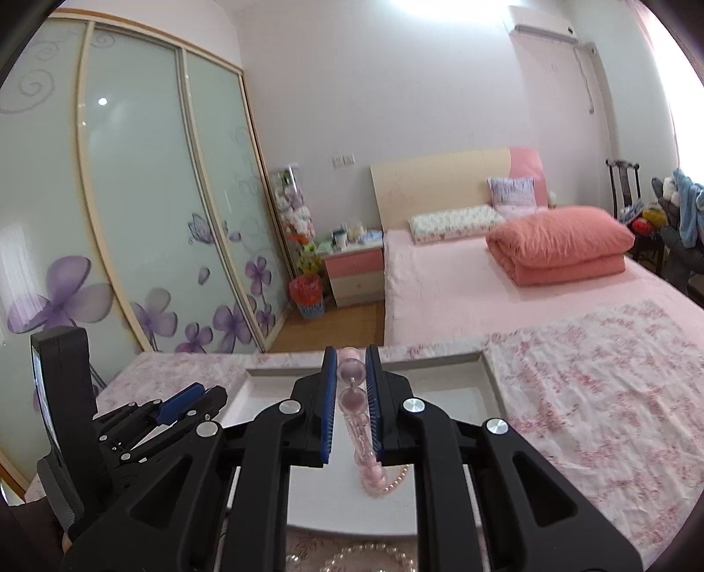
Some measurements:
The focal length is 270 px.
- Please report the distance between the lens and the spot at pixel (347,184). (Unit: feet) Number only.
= 6.9
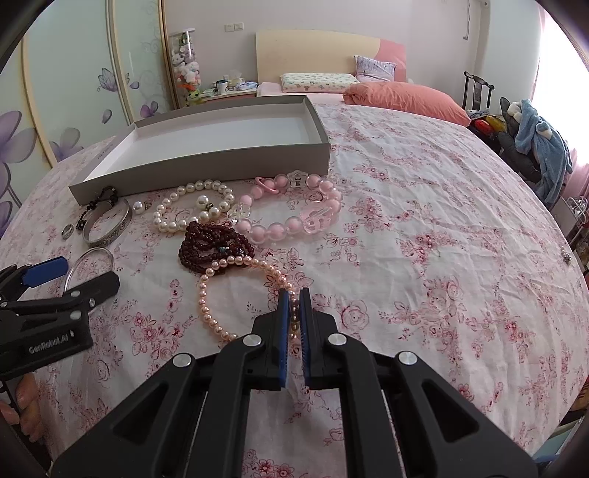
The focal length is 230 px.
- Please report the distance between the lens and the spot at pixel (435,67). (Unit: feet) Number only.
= 5.3
